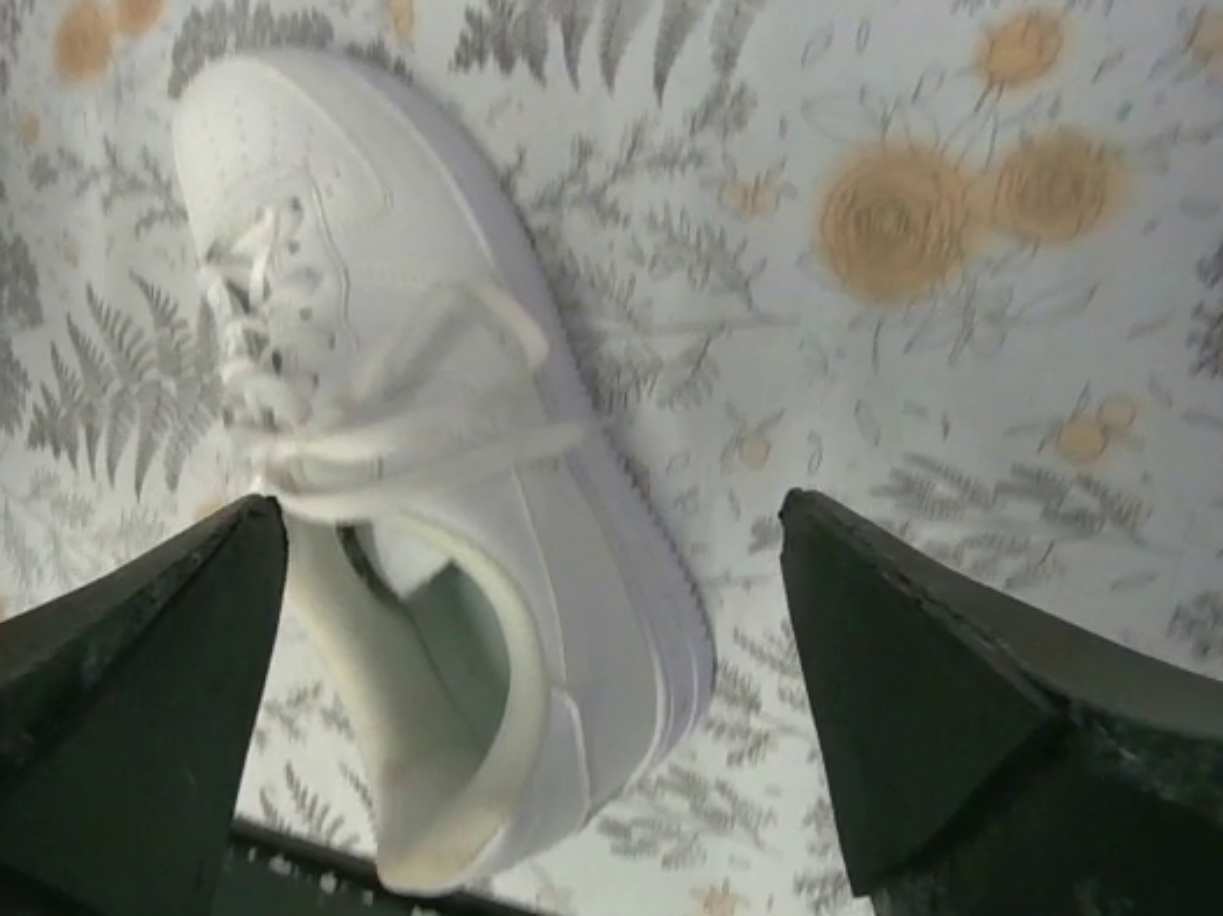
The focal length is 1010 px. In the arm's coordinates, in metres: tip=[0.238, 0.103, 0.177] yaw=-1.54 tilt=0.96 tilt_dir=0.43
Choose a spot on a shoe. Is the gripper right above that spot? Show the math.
Shoe: at (488, 583)
Spot straight below the gripper: (824, 434)
Error right in the picture ≈ -0.064 m
Error up in the picture ≈ -0.034 m
Picture right, in the arm's axes = (cos(yaw), sin(yaw)) = (cos(-1.54), sin(-1.54)) = (0.031, -1.000)
Picture up, in the arm's axes = (-sin(yaw), cos(yaw)) = (1.000, 0.031)
Move = error right * picture right + error up * picture up = -0.064 * (0.031, -1.000) + (-0.034) * (1.000, 0.031) = (-0.036, 0.063) m
Target = tip + move = (0.238, 0.103) + (-0.036, 0.063) = (0.202, 0.166) m
Distance to move = sqrt((-0.036)^2 + 0.063^2) = 0.073 m
Lined up (within 0.02 m)? 0.073 >= 0.02, so no
